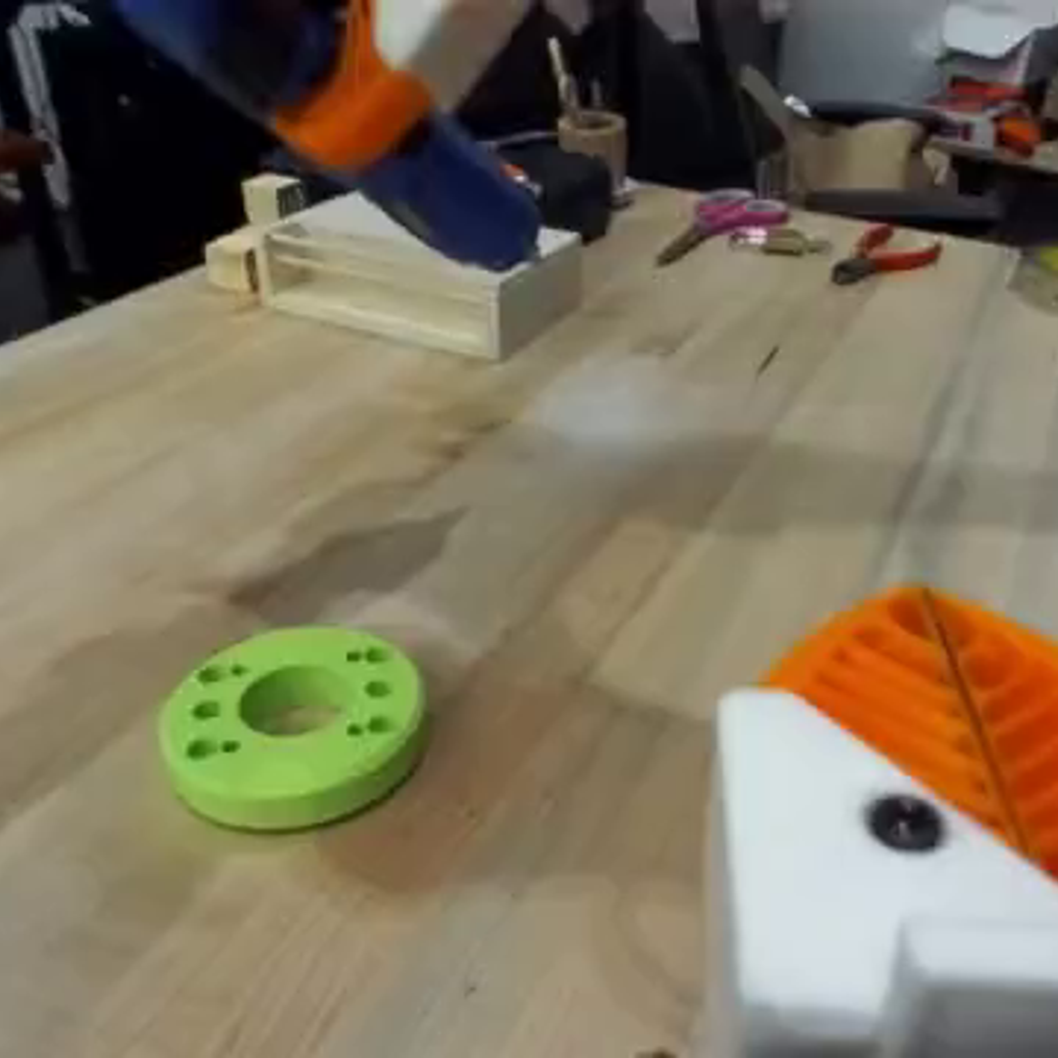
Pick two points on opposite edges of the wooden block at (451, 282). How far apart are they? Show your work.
Actual span ≈ 21.0 cm
Edge pixels: (260, 249), (576, 304)
Span in pixels = √((576 - 260)² + (304 - 249)²) = 321 px
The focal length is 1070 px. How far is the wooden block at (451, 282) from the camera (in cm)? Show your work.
Depth = focal length × actual span / span in pixels = 1070 × 21.0 / 321 = 70.0 cm
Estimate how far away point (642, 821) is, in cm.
36.4
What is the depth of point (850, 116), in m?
1.778
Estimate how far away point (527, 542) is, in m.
0.503
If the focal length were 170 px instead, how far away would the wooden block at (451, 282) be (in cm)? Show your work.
Depth = focal length × actual span / span in pixels = 170 × 21.0 / 321 = 11.1 cm
